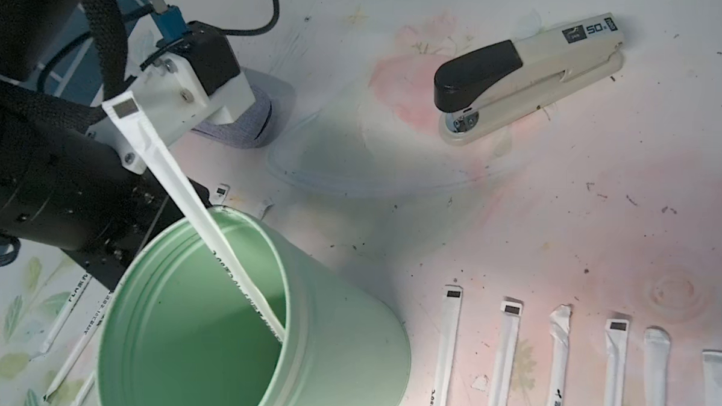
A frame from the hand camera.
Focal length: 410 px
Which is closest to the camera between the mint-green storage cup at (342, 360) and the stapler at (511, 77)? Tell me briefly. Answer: Should be the mint-green storage cup.
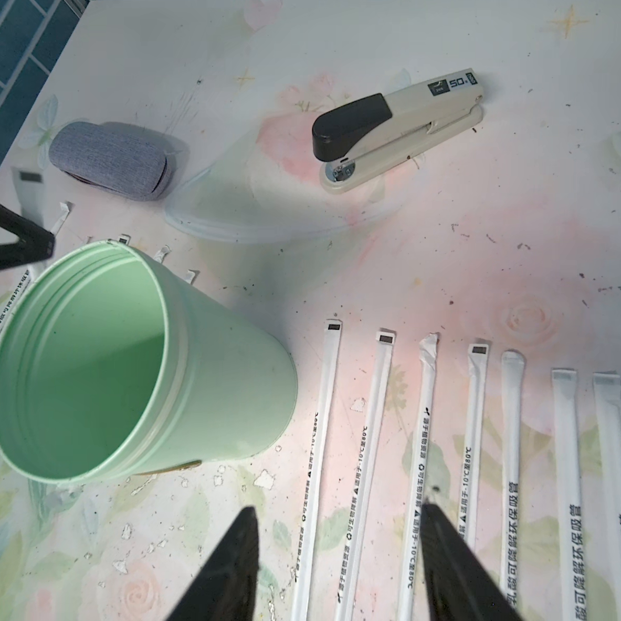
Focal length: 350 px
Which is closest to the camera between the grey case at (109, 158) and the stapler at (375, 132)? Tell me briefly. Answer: Should be the stapler.
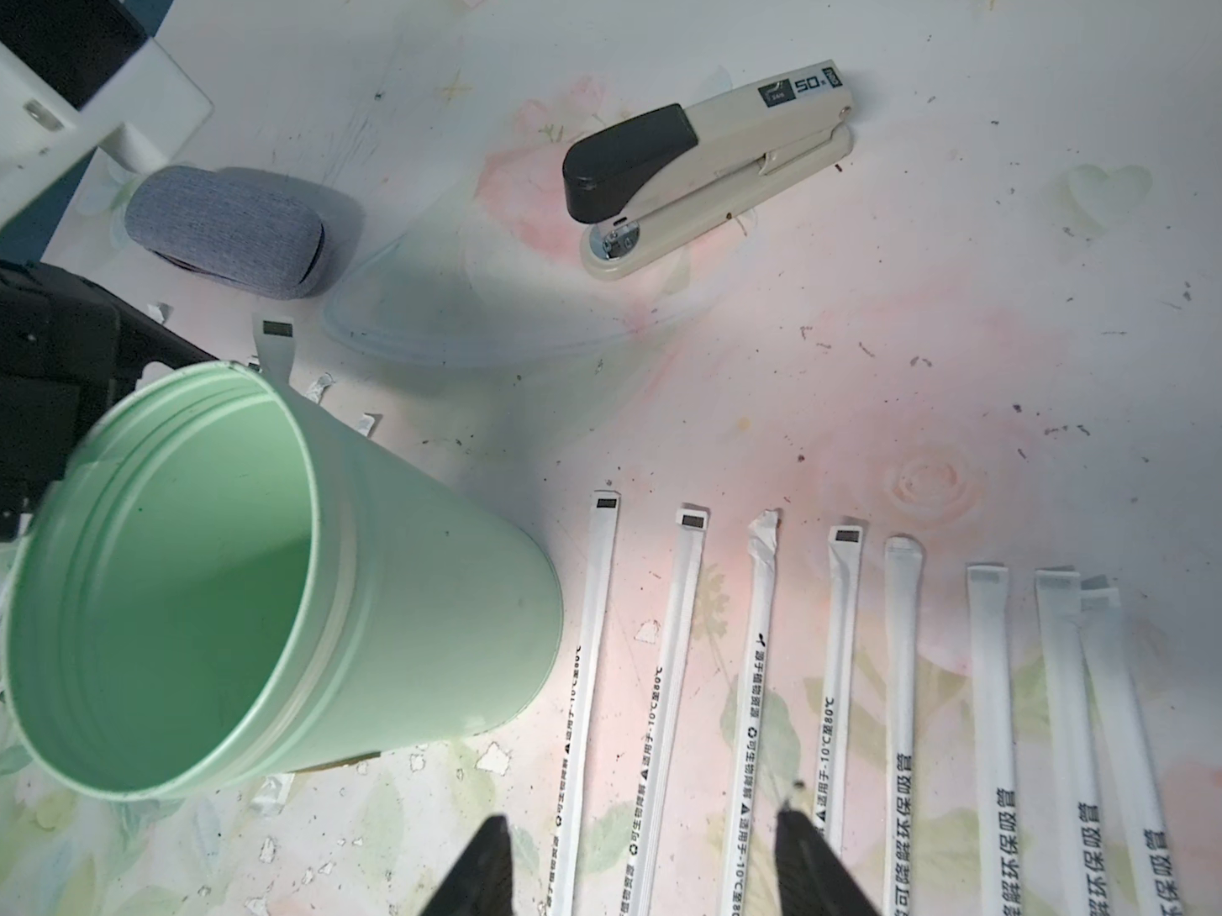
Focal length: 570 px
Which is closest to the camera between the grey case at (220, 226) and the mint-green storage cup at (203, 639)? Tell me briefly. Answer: Should be the mint-green storage cup.
